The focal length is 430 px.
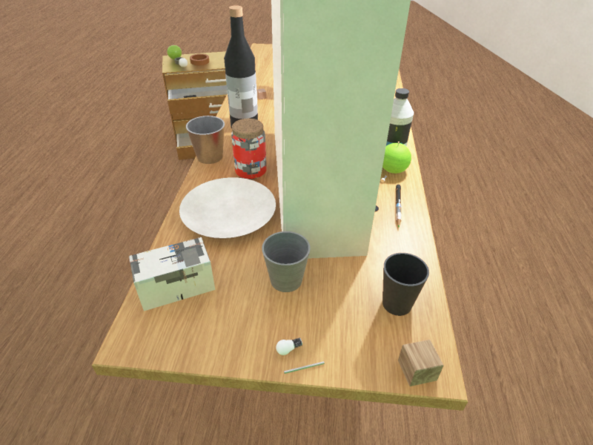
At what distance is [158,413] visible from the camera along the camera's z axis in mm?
1286

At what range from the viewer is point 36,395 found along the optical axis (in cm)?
132.3

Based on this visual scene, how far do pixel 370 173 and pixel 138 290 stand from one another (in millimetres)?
411

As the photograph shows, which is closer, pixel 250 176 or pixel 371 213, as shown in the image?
pixel 371 213

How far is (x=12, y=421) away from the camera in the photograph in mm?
1264

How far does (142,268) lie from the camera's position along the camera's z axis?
0.691m

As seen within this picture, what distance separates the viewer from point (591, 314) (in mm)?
1577

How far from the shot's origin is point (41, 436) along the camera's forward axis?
1.233 metres

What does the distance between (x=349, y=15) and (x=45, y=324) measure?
1.497 m

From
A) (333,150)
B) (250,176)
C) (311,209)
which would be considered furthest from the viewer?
(250,176)

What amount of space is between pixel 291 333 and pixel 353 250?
20.6 cm

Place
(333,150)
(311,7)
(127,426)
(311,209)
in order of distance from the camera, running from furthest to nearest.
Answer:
(127,426) → (311,209) → (333,150) → (311,7)

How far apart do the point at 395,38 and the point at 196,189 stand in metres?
0.538

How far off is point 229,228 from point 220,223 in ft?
0.083

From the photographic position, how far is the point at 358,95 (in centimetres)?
60.3

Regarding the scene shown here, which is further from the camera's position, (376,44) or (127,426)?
(127,426)

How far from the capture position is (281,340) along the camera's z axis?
0.654 meters

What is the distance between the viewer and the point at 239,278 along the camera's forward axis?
0.773 m

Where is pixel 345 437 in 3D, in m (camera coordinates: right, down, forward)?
(0.141, 0.616, 1.241)

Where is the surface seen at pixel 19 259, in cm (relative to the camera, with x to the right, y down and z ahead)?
(-112.2, 14.9, 175.3)

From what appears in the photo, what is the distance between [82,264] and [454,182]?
175.1 centimetres

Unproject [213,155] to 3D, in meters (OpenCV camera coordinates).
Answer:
(-0.197, -0.160, 1.031)

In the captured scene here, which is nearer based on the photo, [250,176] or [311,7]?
[311,7]
